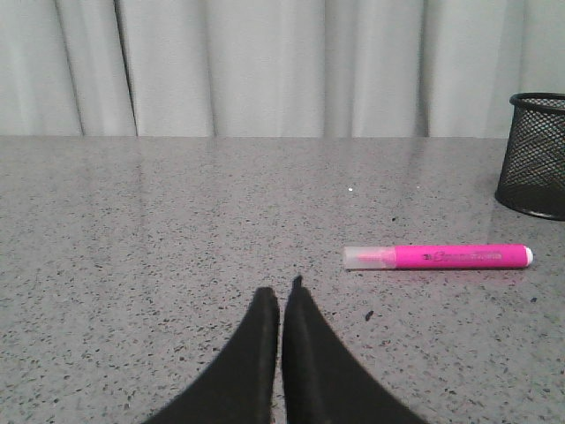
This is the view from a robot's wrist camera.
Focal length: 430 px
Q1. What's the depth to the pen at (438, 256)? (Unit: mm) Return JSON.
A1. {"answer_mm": 302}

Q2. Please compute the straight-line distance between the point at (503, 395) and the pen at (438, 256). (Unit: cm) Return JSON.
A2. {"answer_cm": 10.8}

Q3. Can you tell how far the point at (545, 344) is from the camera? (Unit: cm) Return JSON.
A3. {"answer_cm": 23.9}

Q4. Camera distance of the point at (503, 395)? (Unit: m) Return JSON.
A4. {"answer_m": 0.207}

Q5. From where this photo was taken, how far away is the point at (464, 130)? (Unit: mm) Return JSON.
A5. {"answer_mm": 642}

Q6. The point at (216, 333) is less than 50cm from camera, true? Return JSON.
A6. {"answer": true}

